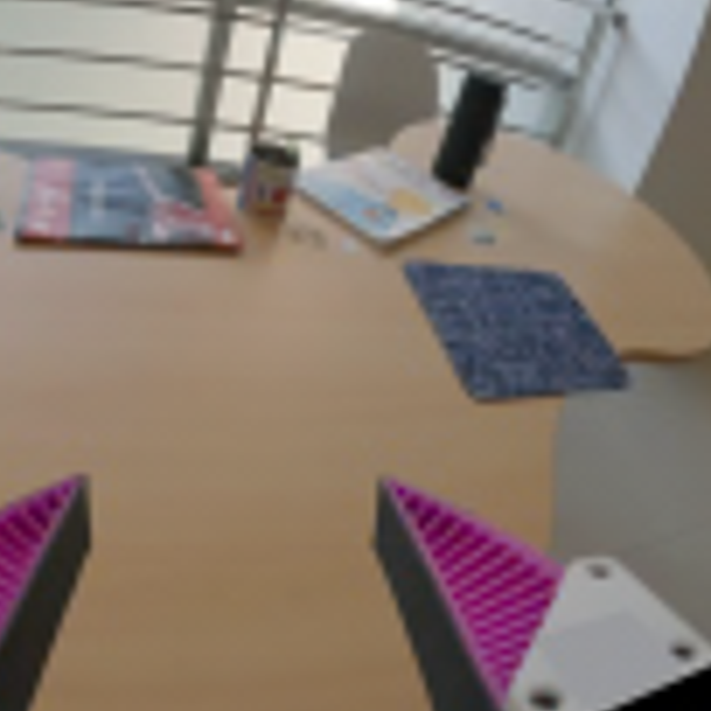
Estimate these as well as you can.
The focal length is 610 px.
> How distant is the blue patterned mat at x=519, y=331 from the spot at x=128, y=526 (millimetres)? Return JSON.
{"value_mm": 558}
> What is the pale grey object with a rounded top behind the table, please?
A chair
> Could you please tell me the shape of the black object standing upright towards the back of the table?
Roughly cylindrical
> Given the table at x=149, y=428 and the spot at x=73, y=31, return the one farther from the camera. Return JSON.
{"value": "spot at x=73, y=31"}
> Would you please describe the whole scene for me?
A wooden table holds a red and grey book or magazine, a small can-like container, a pale book or booklet, a tall black object and a flat blue-grey mat. Two gripper fingers with magenta ribbed surfaces reach in from the bottom of the view. Behind the table are a pale chair and a metal railing.
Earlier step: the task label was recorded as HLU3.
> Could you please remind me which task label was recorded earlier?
The task label recorded earlier was HLU3.
